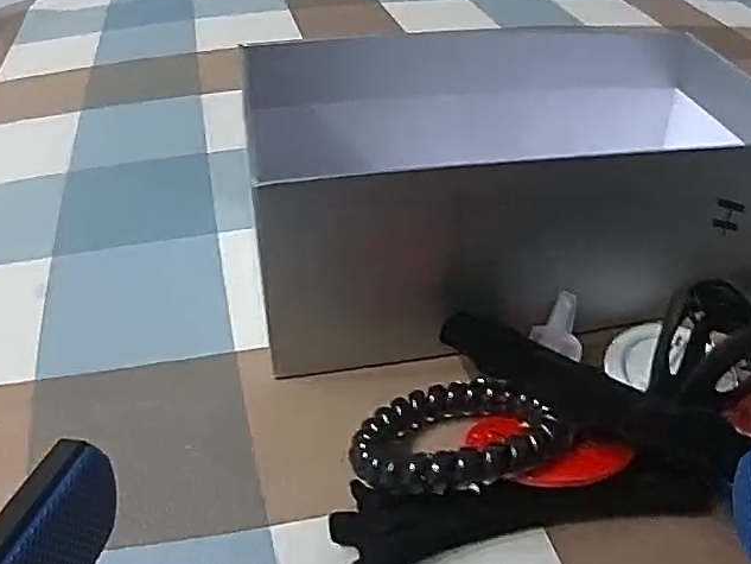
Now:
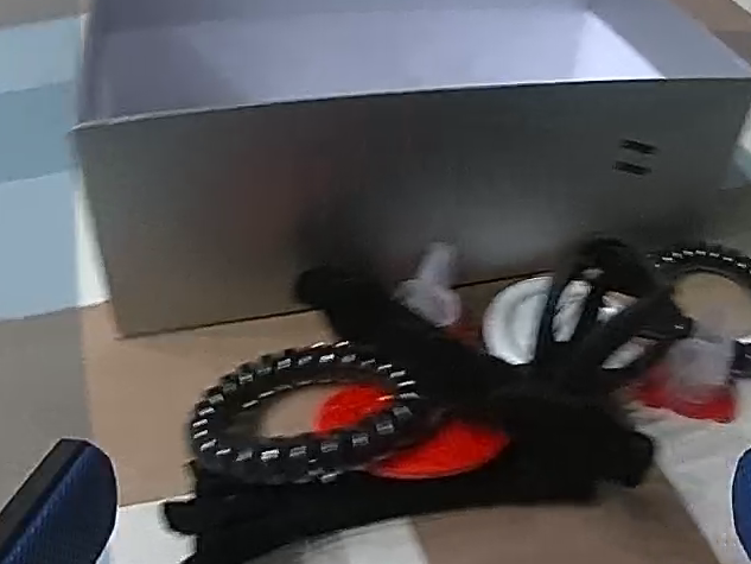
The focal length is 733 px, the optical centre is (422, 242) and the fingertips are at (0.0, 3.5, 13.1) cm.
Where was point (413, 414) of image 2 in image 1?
[551, 433]
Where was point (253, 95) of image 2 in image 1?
[387, 163]
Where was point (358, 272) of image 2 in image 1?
[495, 318]
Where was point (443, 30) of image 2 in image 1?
[545, 106]
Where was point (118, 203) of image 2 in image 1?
[287, 257]
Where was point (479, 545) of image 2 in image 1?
[609, 550]
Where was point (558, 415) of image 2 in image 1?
[677, 432]
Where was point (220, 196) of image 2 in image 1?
[380, 252]
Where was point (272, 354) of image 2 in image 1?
[421, 390]
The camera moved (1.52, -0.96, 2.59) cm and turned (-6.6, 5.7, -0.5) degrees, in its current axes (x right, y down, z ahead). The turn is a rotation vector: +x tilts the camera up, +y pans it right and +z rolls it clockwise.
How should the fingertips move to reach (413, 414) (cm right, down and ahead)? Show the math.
In image 1: (551, 433)
Lens distortion: small
Without the rotation = (551, 433) rotated by (6.6, -5.7, 0.5) degrees = (473, 344)
Disparity in y = 344 - 414 = -70 px
Pixels from centre = 344 - 242 = 102 px
Depth = (focal length · move down - pixels from centre · move ahead) / disparity = (733 · (-0.96) - 102 · 2.59) / (-70) = (-703.68 - 264.18) / (-70) = -967.86 / (-70) = 13.8 cm
Right of the camera = (x - centre x) · depth / focal length = (413 - 422) · 13.8 / 733 = -0.2 cm
Down from the camera = (y - centre y) · depth / focal length = (414 - 242) · 13.8 / 733 = 3.2 cm
From the fingertips = (right, down, depth) - fingertips = (-0.2, 3.2, 13.8) - (0.0, 3.5, 13.1) = (-0.2, -0.3, 0.7) cm
Is that point where the fingertips would close? maybe
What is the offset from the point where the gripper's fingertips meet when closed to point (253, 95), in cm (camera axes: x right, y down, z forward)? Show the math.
In image 1: (387, 163)
Lens distortion: too large to triangulate
Estimated depth ≈ 23.6 cm
Right of the camera ≈ -5.7 cm
Down from the camera ≈ -4.9 cm
From the fingertips = (right, down, depth) - fingertips = (-5.7, -4.9, 23.6) - (0.0, 3.5, 13.1) = (-5.7, -8.4, 10.5) cm
Is that point where the fingertips would close? no
